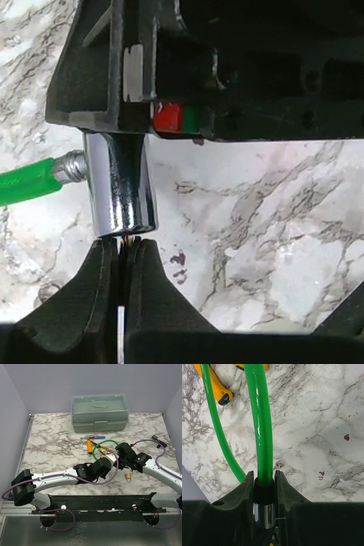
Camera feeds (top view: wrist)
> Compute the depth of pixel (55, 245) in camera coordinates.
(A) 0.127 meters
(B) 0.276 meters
B
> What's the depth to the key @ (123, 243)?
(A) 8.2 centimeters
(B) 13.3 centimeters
B
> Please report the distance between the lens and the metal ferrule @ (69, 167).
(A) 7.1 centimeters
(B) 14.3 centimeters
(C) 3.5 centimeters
B
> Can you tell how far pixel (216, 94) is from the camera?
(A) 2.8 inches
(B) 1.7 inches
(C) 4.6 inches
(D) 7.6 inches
A
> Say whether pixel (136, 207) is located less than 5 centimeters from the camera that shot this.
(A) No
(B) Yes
A
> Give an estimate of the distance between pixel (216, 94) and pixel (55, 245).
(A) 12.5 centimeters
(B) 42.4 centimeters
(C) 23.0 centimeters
C
